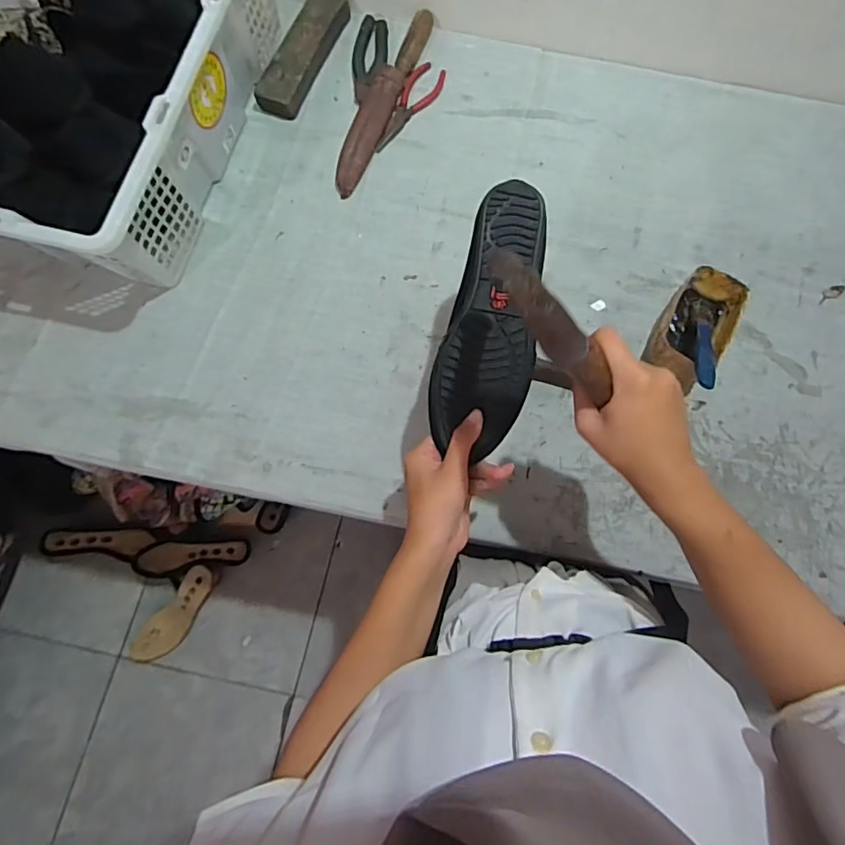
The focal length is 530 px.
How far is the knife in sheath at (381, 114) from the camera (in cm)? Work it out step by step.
Opposite edges: (424, 9), (338, 194)
True size ≈ 28.2 cm
Size in pixels = sqrt((424 - 338)^2 + (194 - 9)^2) = 204 px
Depth = focal length * true size / size in pixels = 530 * 28.2 / 204 = 73.3 cm
